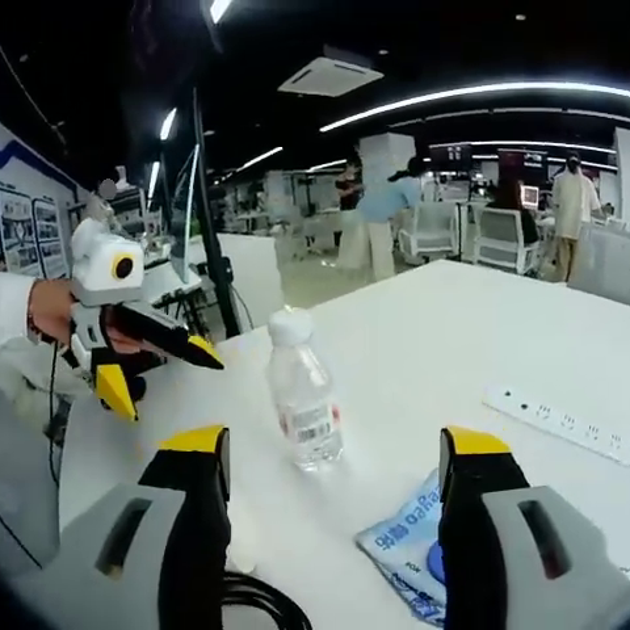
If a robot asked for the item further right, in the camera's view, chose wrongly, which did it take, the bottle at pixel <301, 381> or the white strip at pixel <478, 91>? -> the bottle
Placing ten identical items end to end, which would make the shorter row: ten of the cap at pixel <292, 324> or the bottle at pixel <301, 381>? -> the cap
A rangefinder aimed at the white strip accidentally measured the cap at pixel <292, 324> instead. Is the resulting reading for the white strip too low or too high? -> too low
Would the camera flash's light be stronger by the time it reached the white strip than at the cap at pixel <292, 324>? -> no
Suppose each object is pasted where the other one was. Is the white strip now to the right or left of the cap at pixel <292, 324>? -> left
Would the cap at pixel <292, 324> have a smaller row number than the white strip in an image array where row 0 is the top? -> no
